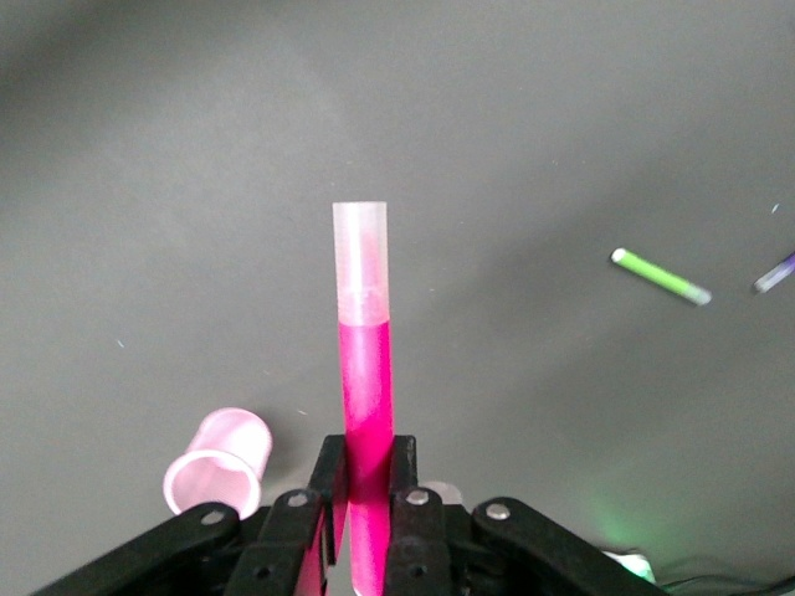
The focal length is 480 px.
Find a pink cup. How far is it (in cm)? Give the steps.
Pixel: (221, 446)
Endpoints: (182, 455), (263, 473)
Size in the image = √((263 − 182)² + (473 − 455)²) = 83 px
True size ≈ 8.2 cm
Distance = focal length × true size ÷ size in the image = 480 × 8.2 ÷ 83 = 47.4 cm
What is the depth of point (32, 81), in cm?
45.2
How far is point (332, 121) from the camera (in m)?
0.484
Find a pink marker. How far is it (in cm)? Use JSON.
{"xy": [360, 222], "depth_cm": 13.5}
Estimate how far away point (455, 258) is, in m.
0.533
